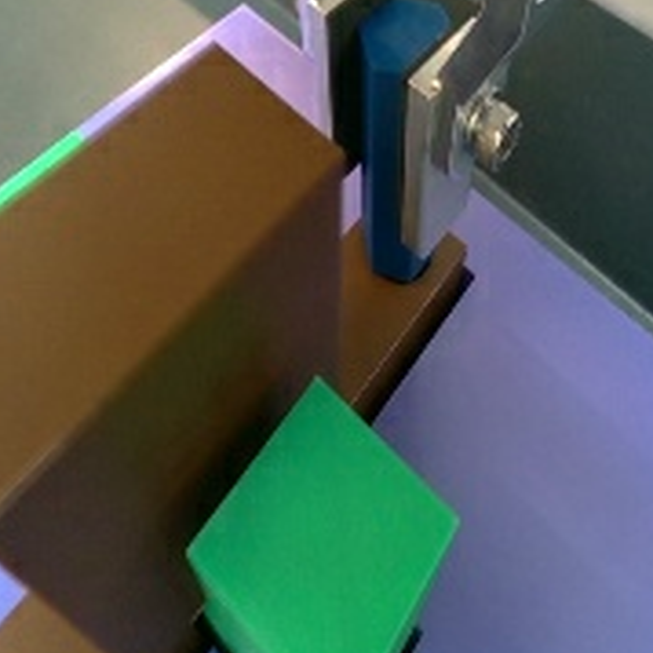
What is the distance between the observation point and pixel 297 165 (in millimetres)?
83

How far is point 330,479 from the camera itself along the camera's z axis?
0.300ft

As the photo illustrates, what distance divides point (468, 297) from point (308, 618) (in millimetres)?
108

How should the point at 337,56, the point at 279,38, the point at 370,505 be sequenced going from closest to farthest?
the point at 370,505 → the point at 337,56 → the point at 279,38

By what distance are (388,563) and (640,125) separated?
193 mm

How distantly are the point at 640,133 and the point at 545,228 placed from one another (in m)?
0.05

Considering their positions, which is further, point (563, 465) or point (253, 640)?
point (563, 465)

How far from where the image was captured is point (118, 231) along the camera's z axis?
0.08 metres

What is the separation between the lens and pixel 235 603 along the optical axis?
0.08 m

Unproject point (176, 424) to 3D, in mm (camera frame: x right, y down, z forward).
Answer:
(-20, 10, 80)

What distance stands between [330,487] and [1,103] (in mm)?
270

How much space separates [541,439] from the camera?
15.3 cm

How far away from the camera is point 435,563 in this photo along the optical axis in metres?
0.09

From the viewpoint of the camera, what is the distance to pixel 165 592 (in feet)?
0.33

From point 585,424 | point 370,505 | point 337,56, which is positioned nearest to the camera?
point 370,505

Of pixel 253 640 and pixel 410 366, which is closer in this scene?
pixel 253 640

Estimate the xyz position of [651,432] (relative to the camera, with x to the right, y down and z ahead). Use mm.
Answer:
(91, 22, 154)

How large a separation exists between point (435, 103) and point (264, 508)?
68 millimetres

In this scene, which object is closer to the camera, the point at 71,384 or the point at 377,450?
the point at 71,384

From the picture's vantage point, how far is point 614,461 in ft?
0.49

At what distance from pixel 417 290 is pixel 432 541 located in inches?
3.20

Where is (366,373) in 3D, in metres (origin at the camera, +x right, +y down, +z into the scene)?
(0.011, 0.009, 0.149)

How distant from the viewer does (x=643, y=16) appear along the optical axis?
0.206 feet
